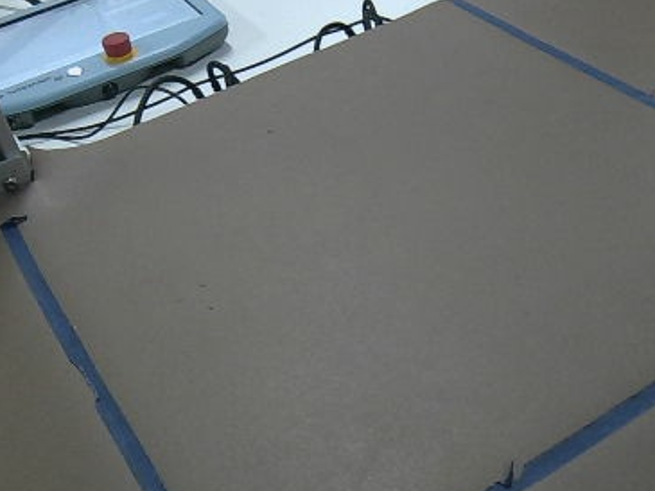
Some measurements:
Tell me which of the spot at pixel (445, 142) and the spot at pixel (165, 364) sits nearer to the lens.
The spot at pixel (165, 364).
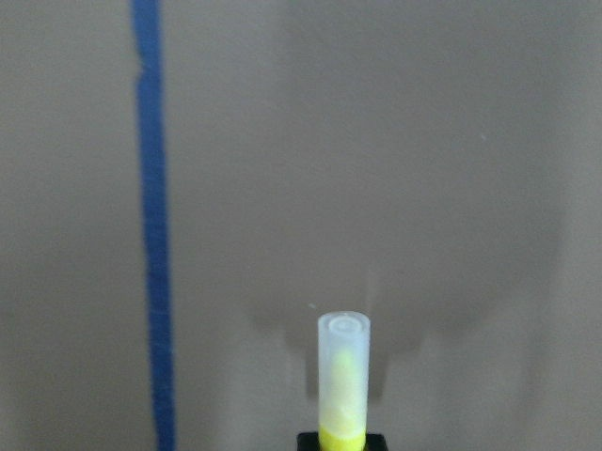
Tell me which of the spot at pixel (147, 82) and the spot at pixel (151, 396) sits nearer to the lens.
The spot at pixel (147, 82).
